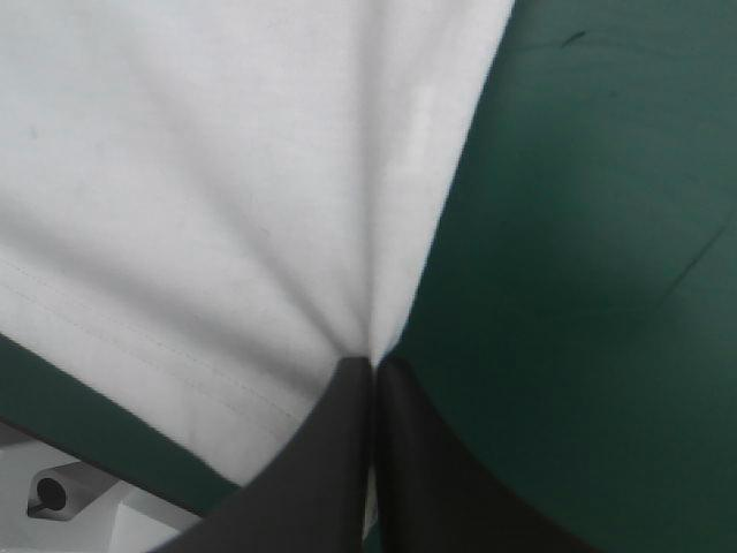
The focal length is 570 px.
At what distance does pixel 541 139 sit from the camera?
0.483 ft

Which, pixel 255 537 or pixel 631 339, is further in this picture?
pixel 631 339

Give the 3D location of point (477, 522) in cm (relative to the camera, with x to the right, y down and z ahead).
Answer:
(1.2, 3.1, 6.5)

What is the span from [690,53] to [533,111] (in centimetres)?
3.7

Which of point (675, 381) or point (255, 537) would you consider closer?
point (255, 537)

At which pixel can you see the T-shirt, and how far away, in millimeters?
(209, 186), 160 millimeters

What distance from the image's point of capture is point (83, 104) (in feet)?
0.54

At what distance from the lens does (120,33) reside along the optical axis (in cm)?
16.1

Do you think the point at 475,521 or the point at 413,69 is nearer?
the point at 475,521

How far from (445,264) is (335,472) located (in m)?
0.09

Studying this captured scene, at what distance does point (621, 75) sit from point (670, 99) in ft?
0.04

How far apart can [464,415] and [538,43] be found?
0.10m

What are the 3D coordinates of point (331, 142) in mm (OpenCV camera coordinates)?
(-10, -29, 152)

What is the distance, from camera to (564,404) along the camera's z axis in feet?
0.51

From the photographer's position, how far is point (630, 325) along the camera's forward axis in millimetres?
149

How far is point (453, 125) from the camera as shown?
0.475ft

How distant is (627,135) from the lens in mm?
142

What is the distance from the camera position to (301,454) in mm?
81
